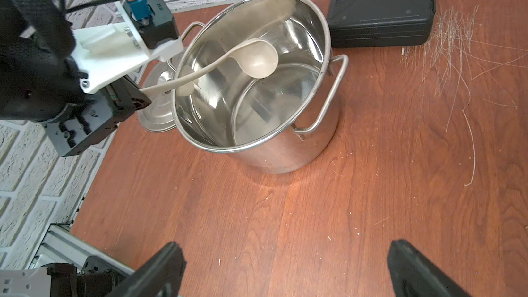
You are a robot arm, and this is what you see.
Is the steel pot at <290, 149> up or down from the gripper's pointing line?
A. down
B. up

A

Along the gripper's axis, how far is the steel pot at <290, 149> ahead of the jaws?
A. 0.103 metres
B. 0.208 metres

B

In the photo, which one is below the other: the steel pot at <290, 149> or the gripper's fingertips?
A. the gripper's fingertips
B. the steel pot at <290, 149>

A

